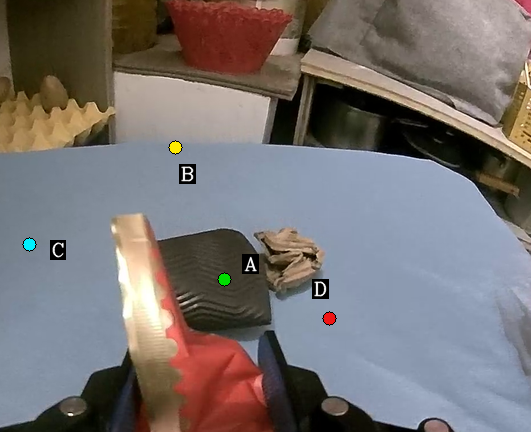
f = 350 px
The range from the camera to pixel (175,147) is 38.8 centimeters.
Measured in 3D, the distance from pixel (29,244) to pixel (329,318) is 24.4 centimeters.
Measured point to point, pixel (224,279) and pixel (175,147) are 23.4 centimeters apart.
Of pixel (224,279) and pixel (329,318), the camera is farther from pixel (329,318).
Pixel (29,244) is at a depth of 24.1 centimeters.
